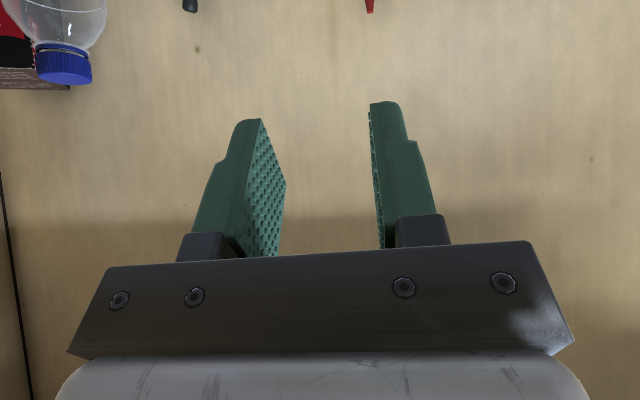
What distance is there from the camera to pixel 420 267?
2.50 inches

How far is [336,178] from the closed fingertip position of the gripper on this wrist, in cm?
24.1

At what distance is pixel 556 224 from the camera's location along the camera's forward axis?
1.095 ft

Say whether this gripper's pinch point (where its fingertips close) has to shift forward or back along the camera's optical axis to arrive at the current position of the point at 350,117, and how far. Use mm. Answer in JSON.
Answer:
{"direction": "forward", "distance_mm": 230}

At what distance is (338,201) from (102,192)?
12.41 inches

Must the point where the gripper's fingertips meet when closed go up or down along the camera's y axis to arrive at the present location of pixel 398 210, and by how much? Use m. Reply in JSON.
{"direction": "down", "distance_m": 0.023}

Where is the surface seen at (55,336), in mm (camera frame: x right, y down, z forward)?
(-382, 197, 465)

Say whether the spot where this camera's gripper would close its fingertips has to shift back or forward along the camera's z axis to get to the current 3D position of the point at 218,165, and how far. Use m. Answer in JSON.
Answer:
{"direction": "back", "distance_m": 0.025}

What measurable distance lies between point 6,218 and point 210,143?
33.4 cm

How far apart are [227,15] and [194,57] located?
62 millimetres

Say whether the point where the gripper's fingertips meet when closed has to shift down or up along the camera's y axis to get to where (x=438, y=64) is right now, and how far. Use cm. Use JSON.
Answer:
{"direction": "up", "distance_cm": 12.2}

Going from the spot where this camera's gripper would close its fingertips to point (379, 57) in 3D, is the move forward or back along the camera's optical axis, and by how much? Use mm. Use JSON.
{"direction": "forward", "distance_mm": 219}

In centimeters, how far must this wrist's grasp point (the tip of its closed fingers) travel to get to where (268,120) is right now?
26.5

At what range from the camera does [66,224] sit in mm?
442

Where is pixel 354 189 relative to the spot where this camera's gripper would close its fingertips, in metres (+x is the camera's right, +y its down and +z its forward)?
(0.038, 0.009, 0.238)

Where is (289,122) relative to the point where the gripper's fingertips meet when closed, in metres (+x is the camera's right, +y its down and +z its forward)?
(-0.036, -0.069, 0.243)

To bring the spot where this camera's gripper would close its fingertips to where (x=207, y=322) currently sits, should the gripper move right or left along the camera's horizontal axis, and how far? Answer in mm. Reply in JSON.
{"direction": "left", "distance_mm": 23}

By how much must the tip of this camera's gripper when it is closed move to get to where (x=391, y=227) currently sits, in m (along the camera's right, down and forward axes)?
(0.017, 0.027, -0.049)

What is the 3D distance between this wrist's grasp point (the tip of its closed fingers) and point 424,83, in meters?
0.262

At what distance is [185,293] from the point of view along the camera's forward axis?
0.226 ft
